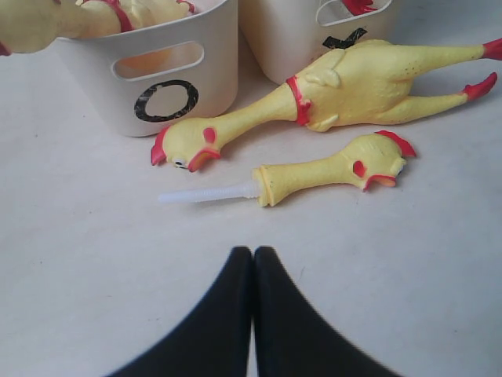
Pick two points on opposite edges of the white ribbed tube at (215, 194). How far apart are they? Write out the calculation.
Physical size ≈ 9.4 cm
Edges: (160, 202), (259, 188)
Size in the image = √((259 - 160)² + (202 - 188)²) = 100 px
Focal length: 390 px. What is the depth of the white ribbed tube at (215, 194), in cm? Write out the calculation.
Depth = focal length × physical size / size in the image = 390 × 9.4 / 100 = 36.7 cm
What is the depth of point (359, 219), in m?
0.366
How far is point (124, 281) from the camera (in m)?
0.343
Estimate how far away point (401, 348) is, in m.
0.307
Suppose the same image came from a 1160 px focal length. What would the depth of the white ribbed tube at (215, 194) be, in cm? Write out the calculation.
Depth = focal length × physical size / size in the image = 1160 × 9.4 / 100 = 109.0 cm
